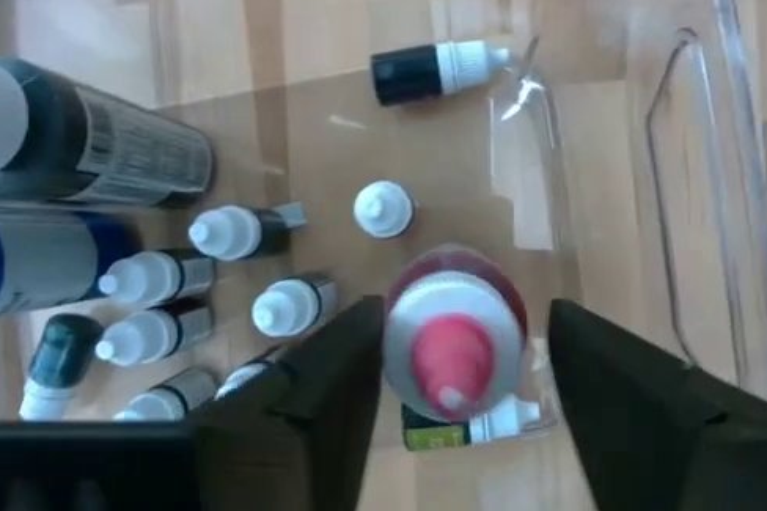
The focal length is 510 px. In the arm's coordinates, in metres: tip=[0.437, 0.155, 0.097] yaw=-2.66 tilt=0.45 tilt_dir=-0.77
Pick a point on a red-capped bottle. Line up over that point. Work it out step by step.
Red-capped bottle: at (455, 334)
Where the gripper would land: (477, 325)
Gap right in the picture ≈ -0.004 m
Gap up in the picture ≈ 0.000 m
Picture right, in the arm's axes = (cos(yaw), sin(yaw)) = (cos(-2.66), sin(-2.66)) = (-0.886, -0.463)
Picture up, in the arm's axes = (-sin(yaw), cos(yaw)) = (0.463, -0.886)
Move = gap right × picture right + gap up × picture up = -0.004 × (-0.886, -0.463) + 0.000 × (0.463, -0.886) = (0.004, 0.002) m
Target = tip + move = (0.437, 0.155) + (0.004, 0.002) = (0.441, 0.157) m
Length of the move = √(0.004² + 0.002²) = 0.004 m
Lined up to begin with (within 0.02 m)? 0.004 < 0.02, so yes
